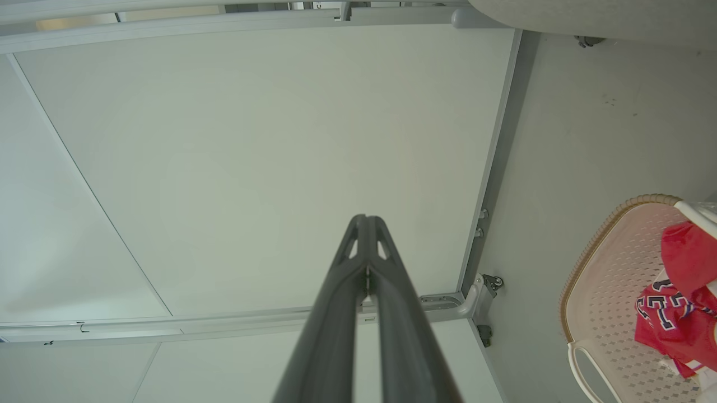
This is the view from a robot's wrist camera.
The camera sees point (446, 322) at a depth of 39.6 inches.
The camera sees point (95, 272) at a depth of 37.6 inches.
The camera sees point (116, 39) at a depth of 23.7 inches.
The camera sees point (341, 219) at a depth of 35.4 inches.
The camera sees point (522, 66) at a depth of 28.2 inches.
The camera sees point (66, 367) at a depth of 36.1 inches.
